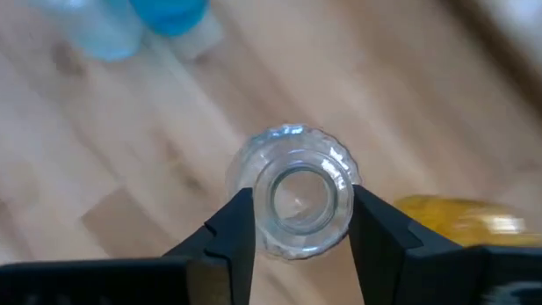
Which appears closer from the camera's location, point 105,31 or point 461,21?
point 105,31

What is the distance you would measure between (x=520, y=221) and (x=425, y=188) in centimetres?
9.2

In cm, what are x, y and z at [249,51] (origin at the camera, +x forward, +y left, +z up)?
(23.0, 1.8, 8.1)

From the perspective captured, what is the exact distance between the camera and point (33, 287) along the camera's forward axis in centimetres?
3.5

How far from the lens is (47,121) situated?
0.21 metres

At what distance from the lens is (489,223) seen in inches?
6.40

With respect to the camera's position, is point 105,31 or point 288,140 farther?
point 105,31

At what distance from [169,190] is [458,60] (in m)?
0.27

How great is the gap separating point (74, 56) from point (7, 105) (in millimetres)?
58

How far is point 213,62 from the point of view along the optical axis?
226 mm

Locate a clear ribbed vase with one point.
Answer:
(295, 191)

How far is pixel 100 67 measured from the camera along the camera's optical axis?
21.7 centimetres

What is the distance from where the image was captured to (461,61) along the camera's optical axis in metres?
0.25

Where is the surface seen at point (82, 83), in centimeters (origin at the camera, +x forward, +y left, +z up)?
(21.5, 14.3, 5.2)

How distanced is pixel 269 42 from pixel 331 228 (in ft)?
0.57

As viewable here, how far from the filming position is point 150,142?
0.22 m

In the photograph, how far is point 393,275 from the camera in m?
0.07

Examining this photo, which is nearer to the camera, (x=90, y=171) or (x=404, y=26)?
(x=90, y=171)
